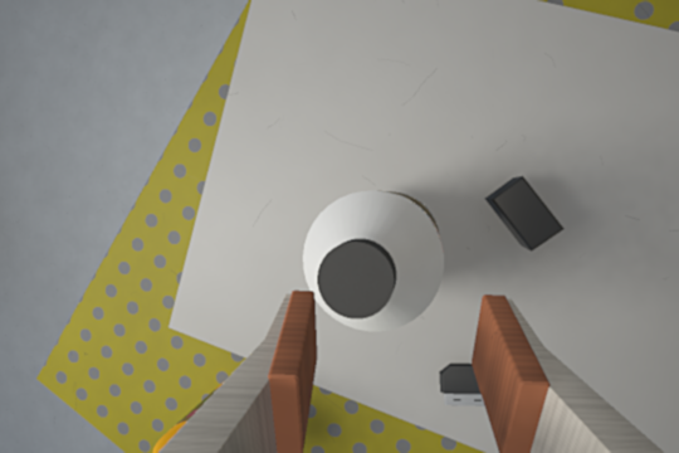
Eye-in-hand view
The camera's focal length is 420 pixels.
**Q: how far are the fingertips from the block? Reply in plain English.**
6.5 inches.

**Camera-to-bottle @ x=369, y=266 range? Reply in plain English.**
About 6.2 inches.

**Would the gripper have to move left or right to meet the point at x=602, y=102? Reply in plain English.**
Right.

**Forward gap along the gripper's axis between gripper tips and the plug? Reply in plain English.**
Roughly 4.7 inches ahead of the tips.

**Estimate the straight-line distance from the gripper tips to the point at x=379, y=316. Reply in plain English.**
Around 2.6 inches, I'd say.

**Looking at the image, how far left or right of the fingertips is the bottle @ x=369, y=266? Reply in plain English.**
Estimate: 0.3 inches left.

